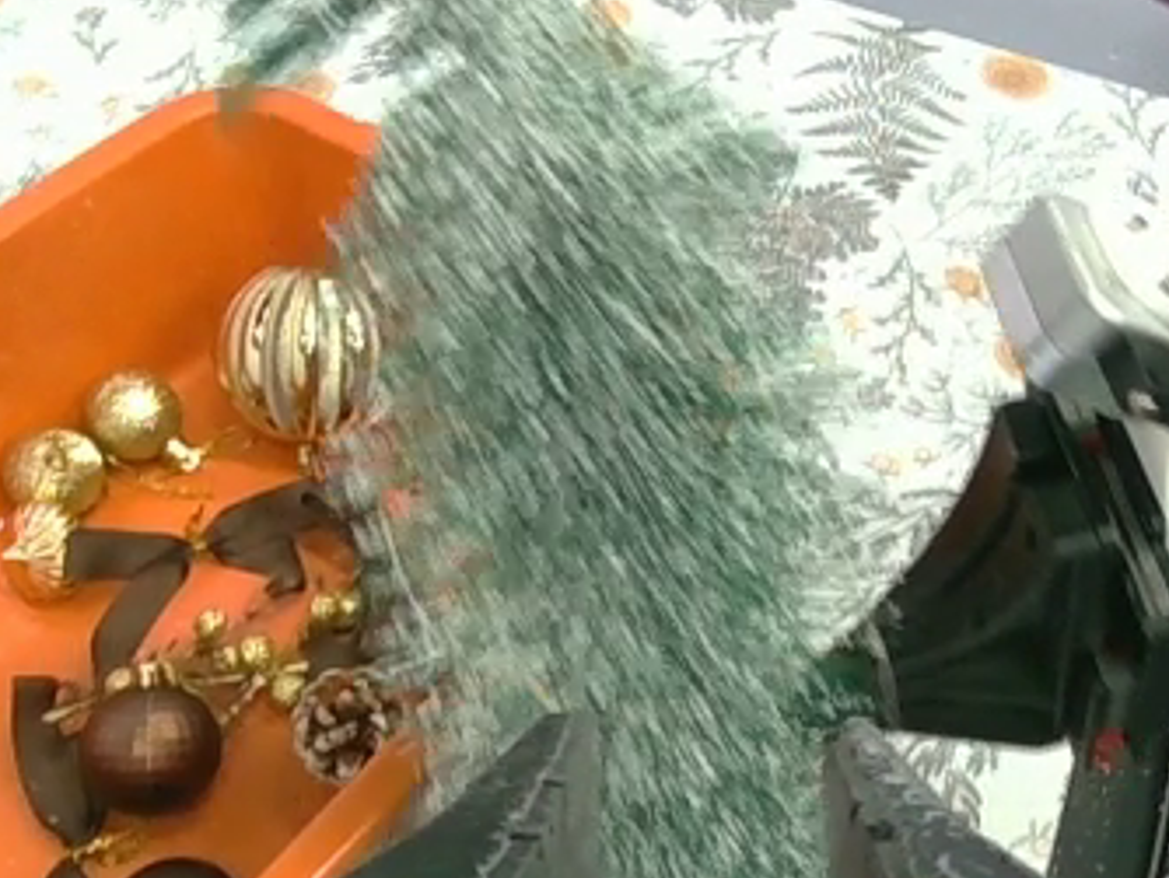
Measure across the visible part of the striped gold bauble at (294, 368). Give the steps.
Physical size ≈ 6.9 cm
Edge pixels: (280, 440), (314, 272)
Apparent size = √((314 − 280)² + (440 − 272)²) = 171 px
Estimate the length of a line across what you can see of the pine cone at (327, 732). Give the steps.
Physical size ≈ 3.6 cm
Edge pixels: (301, 759), (376, 685)
Apparent size = √((376 − 301)² + (759 − 685)²) = 105 px
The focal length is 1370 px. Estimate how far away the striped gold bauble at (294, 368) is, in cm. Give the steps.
Distance = focal length × physical size ÷ apparent size = 1370 × 6.9 ÷ 171 = 55.3 cm
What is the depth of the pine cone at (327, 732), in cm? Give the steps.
Distance = focal length × physical size ÷ apparent size = 1370 × 3.6 ÷ 105 = 47.0 cm
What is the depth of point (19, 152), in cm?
68.8
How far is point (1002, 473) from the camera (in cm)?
34.3
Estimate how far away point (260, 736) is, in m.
0.511
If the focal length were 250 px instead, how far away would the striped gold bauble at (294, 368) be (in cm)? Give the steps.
Distance = focal length × physical size ÷ apparent size = 250 × 6.9 ÷ 171 = 10.1 cm
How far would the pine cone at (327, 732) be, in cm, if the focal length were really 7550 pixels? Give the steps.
Distance = focal length × physical size ÷ apparent size = 7550 × 3.6 ÷ 105 = 258.9 cm
